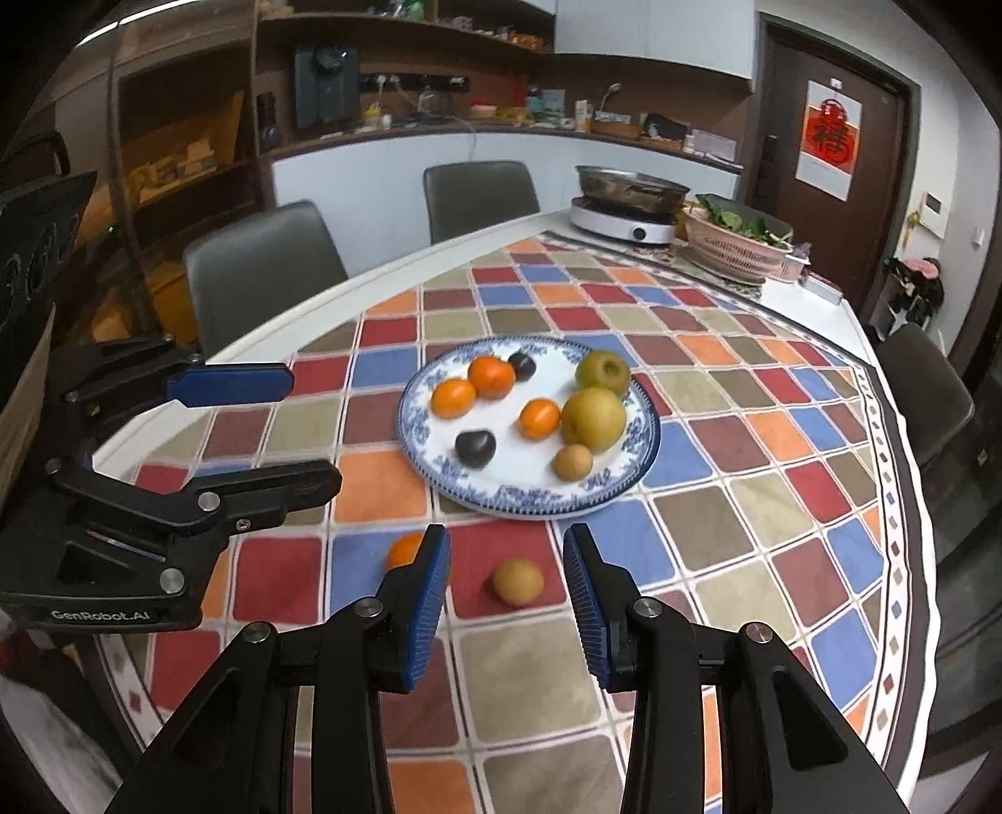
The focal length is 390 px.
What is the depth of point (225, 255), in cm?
62.1
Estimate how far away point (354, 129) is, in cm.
104.3
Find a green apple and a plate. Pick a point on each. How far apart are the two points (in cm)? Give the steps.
Green apple: pixel (593, 419), depth ~ 27.1 cm
Plate: pixel (520, 484), depth ~ 26.8 cm
Gap across the image ~ 6.9 cm
Depth gap = 27.1 - 26.8 = 0.3 cm
Straight-line distance = sqrt(gap across the image**2 + depth gap**2) = sqrt(6.9**2 + 0.3**2) = 6.9 cm
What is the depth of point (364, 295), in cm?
49.8
